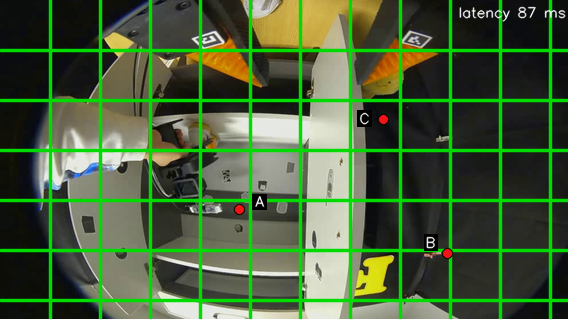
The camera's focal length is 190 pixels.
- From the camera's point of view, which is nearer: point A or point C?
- point A
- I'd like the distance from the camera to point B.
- 53.8 cm
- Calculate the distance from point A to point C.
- 87.0 cm
